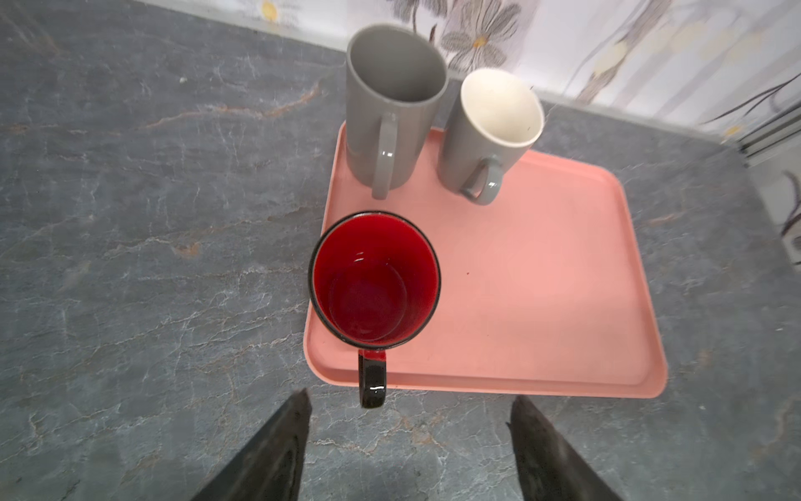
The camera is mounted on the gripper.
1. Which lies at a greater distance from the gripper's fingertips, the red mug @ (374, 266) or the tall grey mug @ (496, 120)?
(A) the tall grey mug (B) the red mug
(A)
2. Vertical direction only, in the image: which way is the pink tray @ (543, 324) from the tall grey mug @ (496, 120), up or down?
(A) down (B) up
(A)
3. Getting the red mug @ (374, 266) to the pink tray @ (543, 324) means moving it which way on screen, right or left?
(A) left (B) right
(B)
